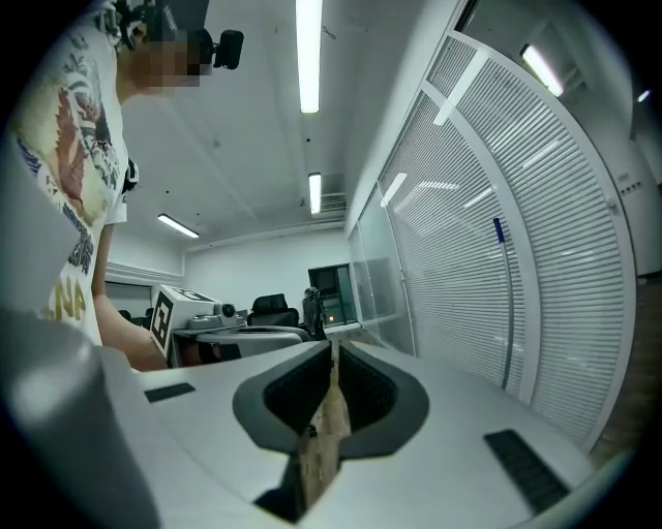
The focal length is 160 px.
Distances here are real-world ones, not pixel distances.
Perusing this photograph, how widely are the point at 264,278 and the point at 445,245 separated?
13.667 ft

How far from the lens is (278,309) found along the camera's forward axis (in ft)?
4.74

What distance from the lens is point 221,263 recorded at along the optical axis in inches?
156.42

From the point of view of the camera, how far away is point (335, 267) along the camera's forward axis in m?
4.54

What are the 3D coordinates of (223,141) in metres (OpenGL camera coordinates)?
(-1.752, 1.994, -1.765)

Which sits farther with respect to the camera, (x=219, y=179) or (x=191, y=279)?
(x=191, y=279)

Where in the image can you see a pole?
(510, 310)

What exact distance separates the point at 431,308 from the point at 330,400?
146.0 centimetres

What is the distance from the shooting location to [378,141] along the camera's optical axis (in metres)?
1.57

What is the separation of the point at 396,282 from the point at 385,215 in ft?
2.85

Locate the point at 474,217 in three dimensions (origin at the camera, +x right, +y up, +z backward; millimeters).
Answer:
(834, 295, -729)

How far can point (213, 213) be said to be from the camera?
10.999 feet

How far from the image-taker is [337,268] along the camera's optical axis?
4574 mm

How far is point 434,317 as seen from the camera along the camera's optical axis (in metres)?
1.23

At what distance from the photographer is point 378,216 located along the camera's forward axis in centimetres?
212.0

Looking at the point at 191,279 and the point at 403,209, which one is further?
the point at 191,279

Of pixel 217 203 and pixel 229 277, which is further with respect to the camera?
pixel 229 277

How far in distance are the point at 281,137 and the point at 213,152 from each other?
1189mm
